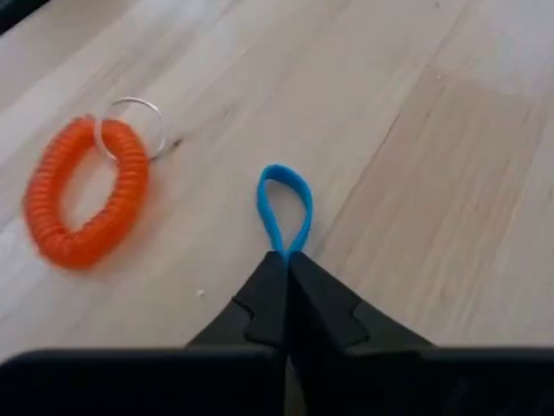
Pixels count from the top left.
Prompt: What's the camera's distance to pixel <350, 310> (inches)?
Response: It's about 2.8in away.

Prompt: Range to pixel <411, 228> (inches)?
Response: Its depth is about 4.6in.

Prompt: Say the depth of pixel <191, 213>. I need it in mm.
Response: 122mm.

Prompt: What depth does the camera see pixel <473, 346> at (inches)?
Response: I'd estimate 4.0in.

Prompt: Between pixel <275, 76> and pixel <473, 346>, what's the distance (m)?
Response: About 0.115m, straight-line.

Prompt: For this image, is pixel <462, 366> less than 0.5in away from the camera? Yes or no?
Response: no

